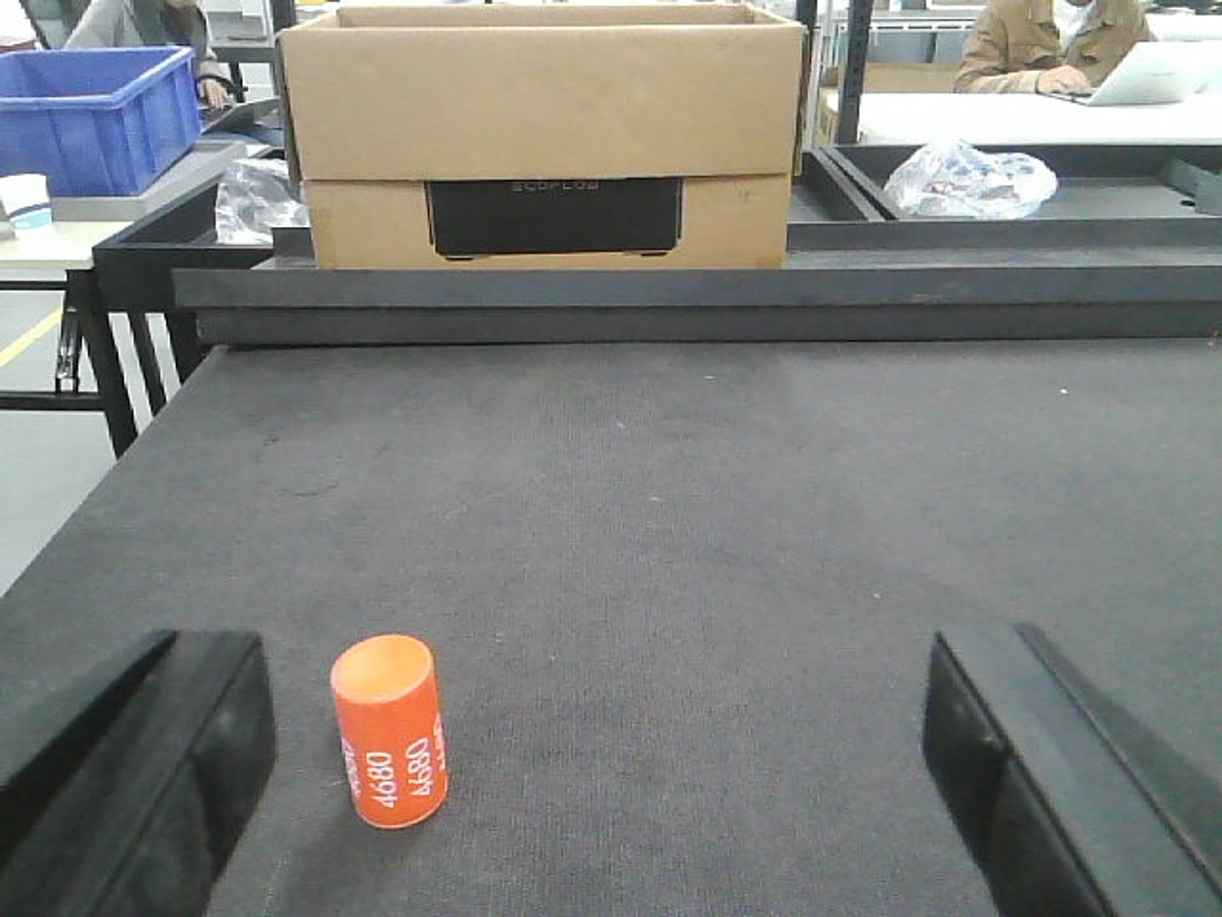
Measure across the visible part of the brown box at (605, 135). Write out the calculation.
Real span ~ 45.7 cm
Edge pixels: (294, 135), (795, 135)
Span in pixels = 795 - 294 = 501 px
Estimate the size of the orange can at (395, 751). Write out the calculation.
Real span ~ 8.8 cm
Edge pixels: (376, 636), (407, 824)
Span in pixels = sqrt((407 - 376)**2 + (824 - 636)**2) = 191 px
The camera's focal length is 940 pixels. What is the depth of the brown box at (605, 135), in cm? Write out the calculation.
Distance = focal length * real span / span in pixels = 940 * 45.7 / 501 = 85.7 cm
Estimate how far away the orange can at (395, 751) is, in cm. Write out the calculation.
Distance = focal length * real span / span in pixels = 940 * 8.8 / 191 = 43.3 cm
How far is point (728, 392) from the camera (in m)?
0.850
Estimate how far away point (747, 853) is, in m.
0.435
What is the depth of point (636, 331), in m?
0.938
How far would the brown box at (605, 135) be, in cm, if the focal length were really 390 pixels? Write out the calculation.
Distance = focal length * real span / span in pixels = 390 * 45.7 / 501 = 35.6 cm
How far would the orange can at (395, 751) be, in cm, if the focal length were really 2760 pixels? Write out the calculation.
Distance = focal length * real span / span in pixels = 2760 * 8.8 / 191 = 127.2 cm
